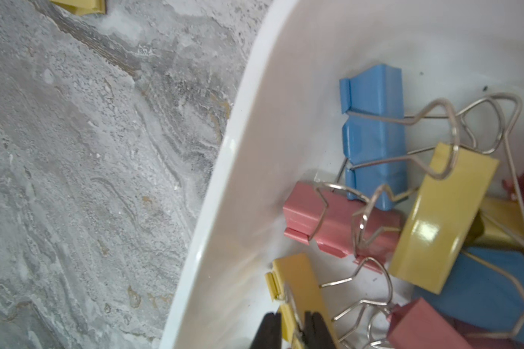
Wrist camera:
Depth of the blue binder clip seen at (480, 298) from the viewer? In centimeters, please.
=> Maybe 8.8 centimeters.
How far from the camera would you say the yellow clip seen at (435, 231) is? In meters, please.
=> The camera is 0.090 meters from the yellow clip seen at (435, 231).
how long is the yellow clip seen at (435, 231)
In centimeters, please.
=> Roughly 4.8 centimeters.
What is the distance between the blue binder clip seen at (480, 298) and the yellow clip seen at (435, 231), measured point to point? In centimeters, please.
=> Close to 2.6 centimeters.
